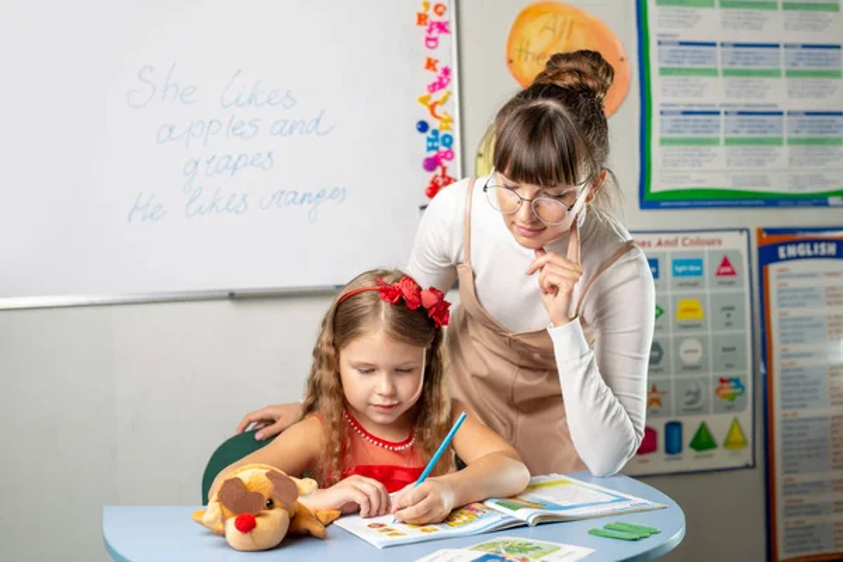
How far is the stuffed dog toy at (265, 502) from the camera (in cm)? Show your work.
Edges: (192, 513), (339, 513)
True span ≈ 17.6 cm
Span in the image = 339 − 192 = 147 px
Focal length ≈ 920 px
Distance = focal length × true span ÷ span in the image = 920 × 17.6 ÷ 147 = 110.1 cm
